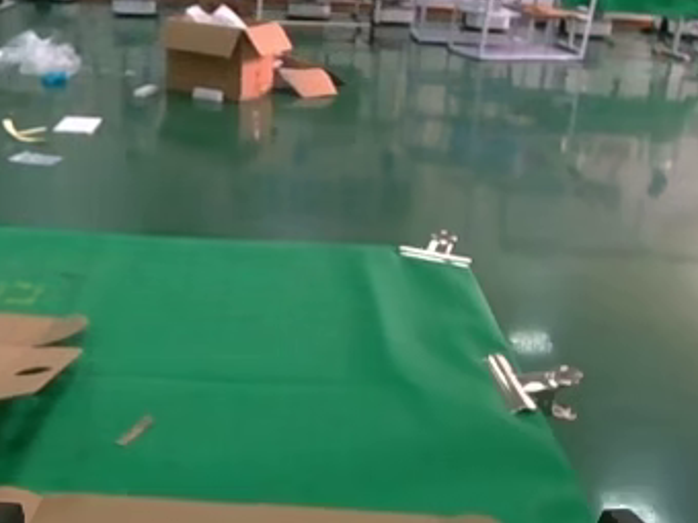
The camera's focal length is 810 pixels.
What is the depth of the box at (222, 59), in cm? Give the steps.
Physical size ~ 60.6 cm
Edge pixels: (167, 56), (274, 63)
Apparent size = sqrt((274 - 167)**2 + (63 - 56)**2) = 107 px
Distance = focal length * physical size / apparent size = 810 * 60.6 / 107 = 458.7 cm
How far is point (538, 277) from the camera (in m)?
2.646
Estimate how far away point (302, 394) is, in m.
0.612
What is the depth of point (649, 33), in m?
7.380
